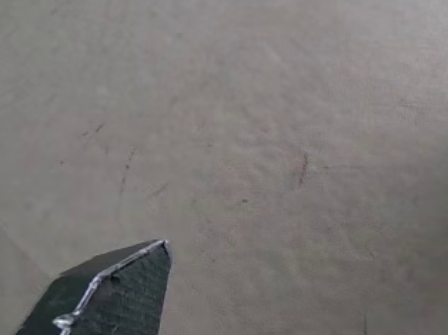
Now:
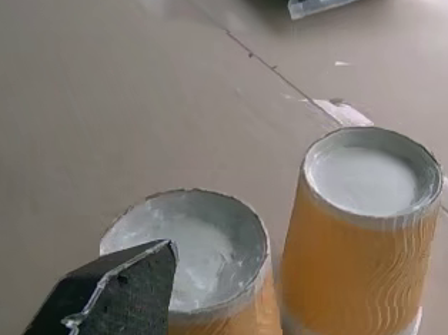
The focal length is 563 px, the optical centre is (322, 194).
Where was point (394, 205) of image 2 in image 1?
out of view
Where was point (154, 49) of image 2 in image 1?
out of view
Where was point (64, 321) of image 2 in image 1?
on the gripper
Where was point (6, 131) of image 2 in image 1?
out of view
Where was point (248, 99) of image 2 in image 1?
out of view
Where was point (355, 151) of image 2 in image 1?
out of view
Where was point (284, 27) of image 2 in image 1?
out of view
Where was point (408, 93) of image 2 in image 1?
out of view
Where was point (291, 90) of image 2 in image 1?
out of view
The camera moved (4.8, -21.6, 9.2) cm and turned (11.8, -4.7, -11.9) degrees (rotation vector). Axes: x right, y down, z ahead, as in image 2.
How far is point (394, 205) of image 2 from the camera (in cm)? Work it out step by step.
Same point in image 1: out of view, so can't triangulate
Depth by eye ≈ 20.2 cm
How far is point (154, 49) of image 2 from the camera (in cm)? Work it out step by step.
Same point in image 1: out of view, so can't triangulate
Depth by eye ≈ 40.2 cm
